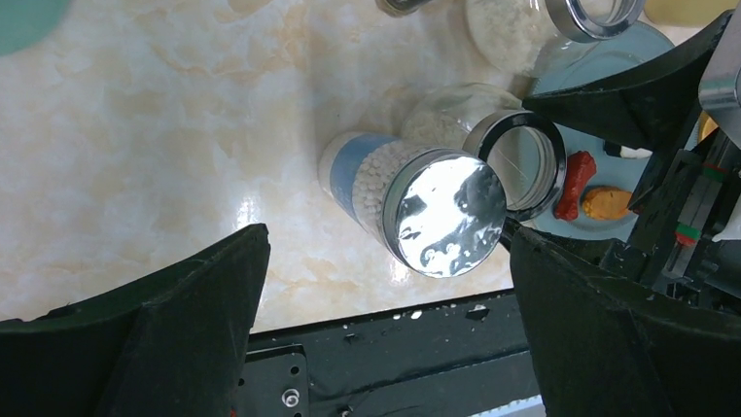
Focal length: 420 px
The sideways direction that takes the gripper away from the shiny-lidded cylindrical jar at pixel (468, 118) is left.
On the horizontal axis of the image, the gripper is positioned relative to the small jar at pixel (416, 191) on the left.
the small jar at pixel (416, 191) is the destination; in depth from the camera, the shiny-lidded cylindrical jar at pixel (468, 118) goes closer
